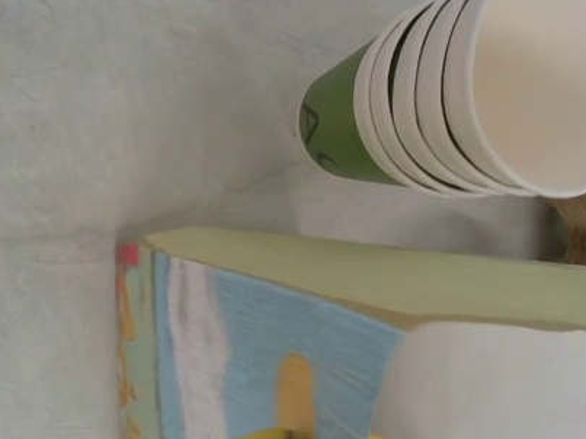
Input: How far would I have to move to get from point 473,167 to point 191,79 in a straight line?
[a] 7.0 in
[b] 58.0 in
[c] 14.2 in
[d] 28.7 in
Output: [a] 7.0 in
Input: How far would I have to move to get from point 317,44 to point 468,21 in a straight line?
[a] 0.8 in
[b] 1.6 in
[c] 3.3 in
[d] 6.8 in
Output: [d] 6.8 in
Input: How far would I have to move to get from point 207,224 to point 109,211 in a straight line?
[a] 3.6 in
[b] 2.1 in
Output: [b] 2.1 in
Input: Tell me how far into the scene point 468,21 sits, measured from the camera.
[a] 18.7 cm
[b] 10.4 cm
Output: [a] 18.7 cm
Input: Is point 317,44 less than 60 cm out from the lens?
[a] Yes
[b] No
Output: [a] Yes
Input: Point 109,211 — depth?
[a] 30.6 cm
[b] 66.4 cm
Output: [a] 30.6 cm
